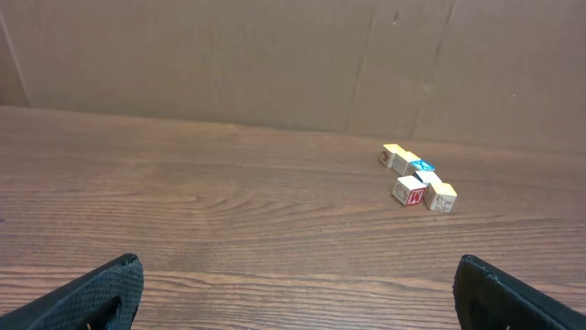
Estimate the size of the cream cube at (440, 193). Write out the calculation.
True size ~ 3.9 cm
Edges: (438, 210), (442, 182)
Size in pixels = sqrt((442 - 438)**2 + (210 - 182)**2) = 28 px
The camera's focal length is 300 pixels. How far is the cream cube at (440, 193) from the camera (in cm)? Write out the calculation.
Depth = focal length * true size / size in pixels = 300 * 3.9 / 28 = 41.8 cm
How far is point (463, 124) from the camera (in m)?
0.64
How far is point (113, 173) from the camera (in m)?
0.41
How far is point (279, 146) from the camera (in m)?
0.55
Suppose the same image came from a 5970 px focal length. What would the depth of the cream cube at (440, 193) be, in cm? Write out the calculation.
Depth = focal length * true size / size in pixels = 5970 * 3.9 / 28 = 831.5 cm
